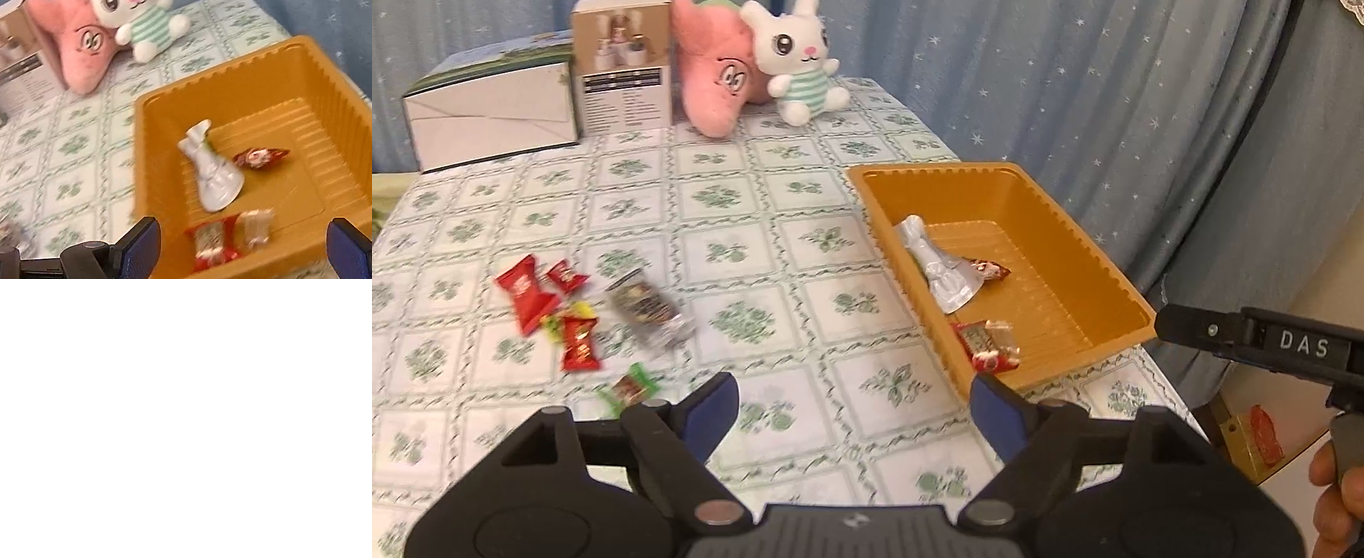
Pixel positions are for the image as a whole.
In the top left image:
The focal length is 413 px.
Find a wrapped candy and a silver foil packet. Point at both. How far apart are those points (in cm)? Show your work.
Wrapped candy: pixel (260, 158), depth ~ 39.9 cm
Silver foil packet: pixel (212, 174), depth ~ 40.0 cm
Difference across the image ~ 4.9 cm
Depth difference = 40.0 - 39.9 = 0.1 cm
Distance = sqrt(difference across the image**2 + depth difference**2) = sqrt(4.9**2 + 0.1**2) = 4.9 cm
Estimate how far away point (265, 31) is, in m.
0.637
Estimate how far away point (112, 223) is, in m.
0.415
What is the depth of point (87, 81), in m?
0.634
